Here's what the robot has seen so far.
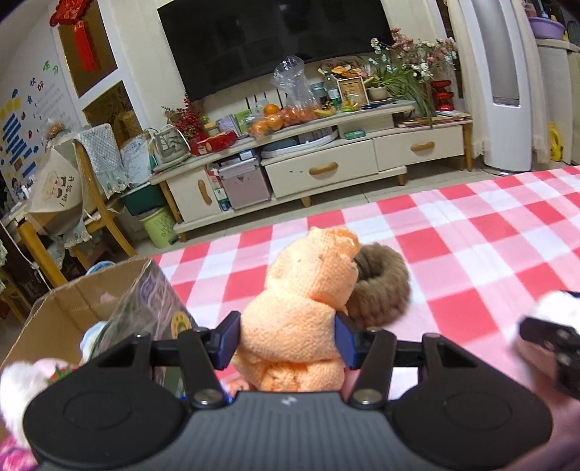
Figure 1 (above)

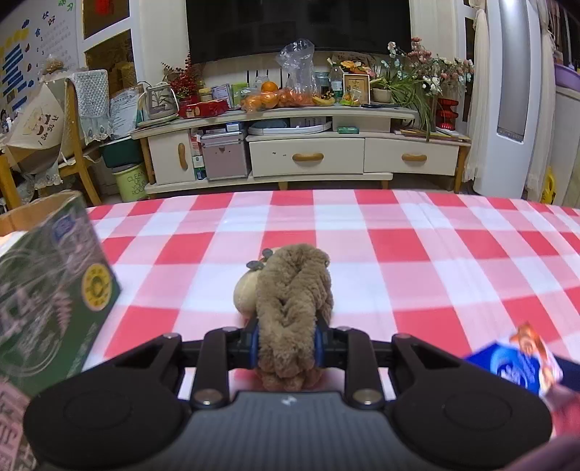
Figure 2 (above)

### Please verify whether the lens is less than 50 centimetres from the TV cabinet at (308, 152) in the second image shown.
nope

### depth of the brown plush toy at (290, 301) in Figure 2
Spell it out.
twelve centimetres

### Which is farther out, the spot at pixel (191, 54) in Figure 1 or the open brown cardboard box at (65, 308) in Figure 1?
the spot at pixel (191, 54) in Figure 1

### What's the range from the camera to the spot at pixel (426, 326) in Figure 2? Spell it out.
sixteen centimetres

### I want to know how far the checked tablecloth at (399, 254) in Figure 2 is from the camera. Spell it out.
twenty-two centimetres

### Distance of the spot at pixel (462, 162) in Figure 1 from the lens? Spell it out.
one hundred eighteen centimetres

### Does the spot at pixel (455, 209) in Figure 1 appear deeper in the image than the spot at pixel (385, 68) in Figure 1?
nope

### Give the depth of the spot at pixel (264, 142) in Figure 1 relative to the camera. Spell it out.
one hundred thirteen centimetres

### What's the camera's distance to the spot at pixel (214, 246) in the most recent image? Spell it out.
twenty-five centimetres

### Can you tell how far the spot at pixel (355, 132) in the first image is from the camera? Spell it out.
one hundred twelve centimetres

